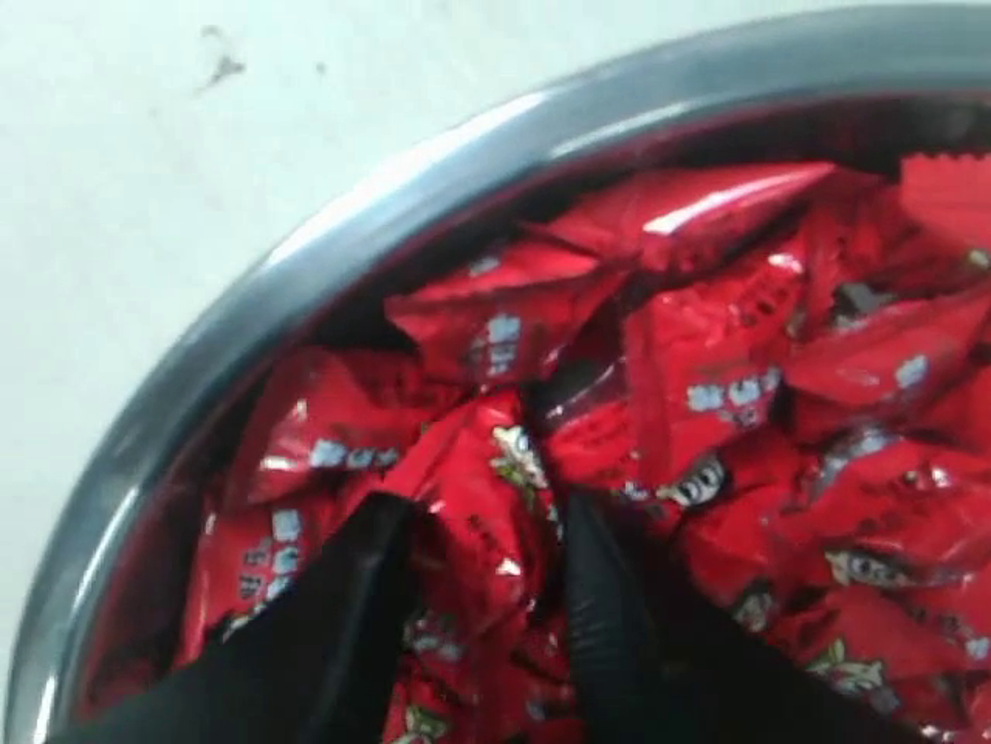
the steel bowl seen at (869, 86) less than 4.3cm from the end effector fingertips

no

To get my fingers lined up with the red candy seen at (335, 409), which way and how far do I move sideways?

2.1cm left

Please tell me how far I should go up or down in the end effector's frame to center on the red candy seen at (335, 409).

2.7cm up

